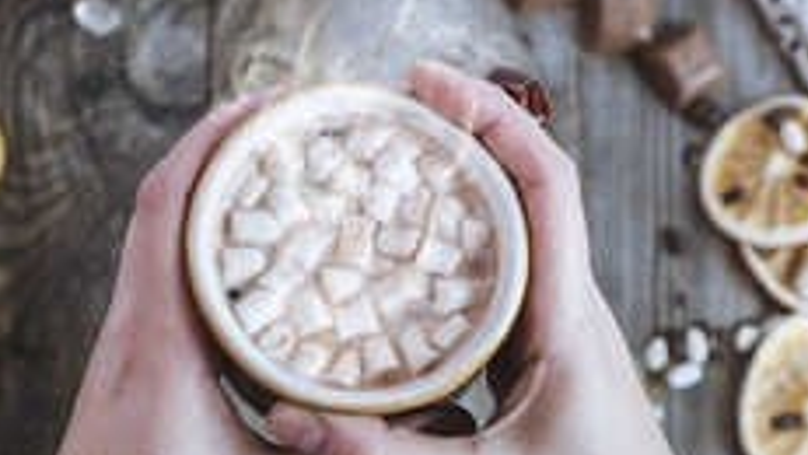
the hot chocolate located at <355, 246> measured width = 89 mm
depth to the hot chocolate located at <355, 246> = 581 mm
